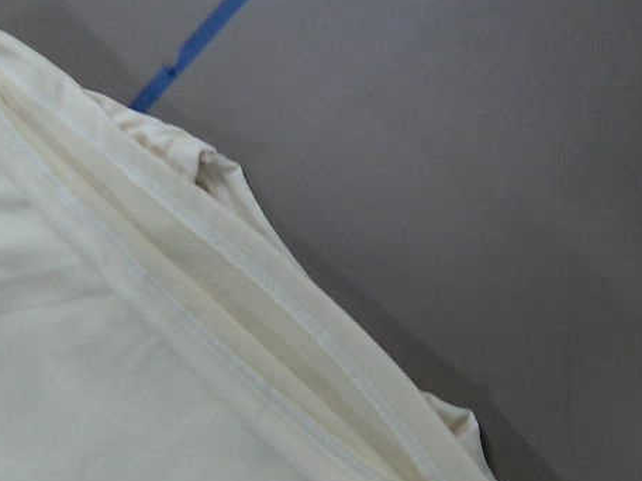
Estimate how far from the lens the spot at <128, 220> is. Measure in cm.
32.0 centimeters
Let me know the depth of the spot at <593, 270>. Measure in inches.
9.8 inches
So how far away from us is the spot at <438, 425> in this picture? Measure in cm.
26.1 centimeters
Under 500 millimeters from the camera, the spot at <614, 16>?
Yes
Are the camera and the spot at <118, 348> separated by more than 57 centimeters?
No
